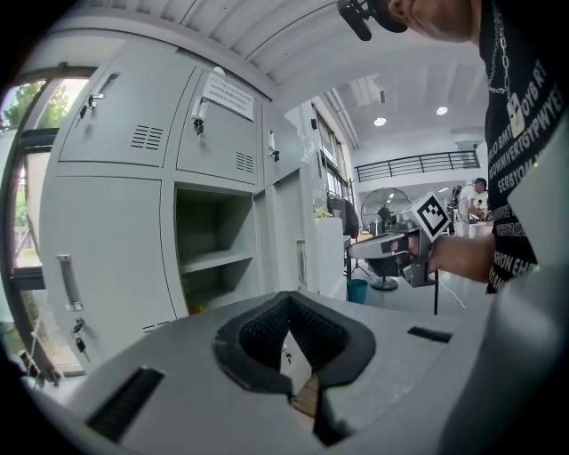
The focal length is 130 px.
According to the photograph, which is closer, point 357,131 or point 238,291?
point 238,291

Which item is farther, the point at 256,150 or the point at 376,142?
the point at 376,142

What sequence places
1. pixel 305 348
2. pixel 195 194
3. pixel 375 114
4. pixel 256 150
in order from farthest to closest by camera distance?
1. pixel 375 114
2. pixel 256 150
3. pixel 195 194
4. pixel 305 348

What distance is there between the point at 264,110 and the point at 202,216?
2.009 ft

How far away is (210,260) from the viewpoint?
370 mm

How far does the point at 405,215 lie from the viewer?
0.695 feet

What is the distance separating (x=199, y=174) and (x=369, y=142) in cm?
719.2

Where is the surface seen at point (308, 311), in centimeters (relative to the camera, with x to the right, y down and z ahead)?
(1.5, 5.6, 7.9)

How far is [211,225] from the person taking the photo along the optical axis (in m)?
0.69

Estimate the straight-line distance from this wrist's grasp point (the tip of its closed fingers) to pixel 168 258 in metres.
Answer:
0.29

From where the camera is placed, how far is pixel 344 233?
2.10 m

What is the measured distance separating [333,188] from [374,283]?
2518 millimetres

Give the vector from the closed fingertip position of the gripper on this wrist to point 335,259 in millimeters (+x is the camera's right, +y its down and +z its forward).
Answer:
(344, 182, 795)

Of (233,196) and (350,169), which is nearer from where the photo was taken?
(233,196)

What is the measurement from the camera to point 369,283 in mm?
1713

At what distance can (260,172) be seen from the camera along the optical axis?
47.4 cm

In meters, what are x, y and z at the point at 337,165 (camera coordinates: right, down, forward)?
(1.737, -2.066, 4.146)

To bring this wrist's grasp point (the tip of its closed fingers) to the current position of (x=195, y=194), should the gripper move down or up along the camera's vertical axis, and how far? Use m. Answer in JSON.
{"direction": "up", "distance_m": 0.160}

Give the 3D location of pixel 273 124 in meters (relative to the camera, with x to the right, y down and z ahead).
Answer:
(-0.058, -0.479, 0.541)

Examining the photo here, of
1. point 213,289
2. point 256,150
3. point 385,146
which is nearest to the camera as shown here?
point 256,150

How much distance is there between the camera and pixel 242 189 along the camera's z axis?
0.41 metres

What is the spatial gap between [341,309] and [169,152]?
422mm

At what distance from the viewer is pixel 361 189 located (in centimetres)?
544.5

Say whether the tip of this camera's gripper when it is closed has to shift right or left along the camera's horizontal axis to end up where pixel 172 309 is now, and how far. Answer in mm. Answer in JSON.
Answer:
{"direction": "left", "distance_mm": 267}

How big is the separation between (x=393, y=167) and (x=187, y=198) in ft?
22.32

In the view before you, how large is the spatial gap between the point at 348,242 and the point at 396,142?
597.3 centimetres

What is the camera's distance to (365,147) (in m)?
5.11
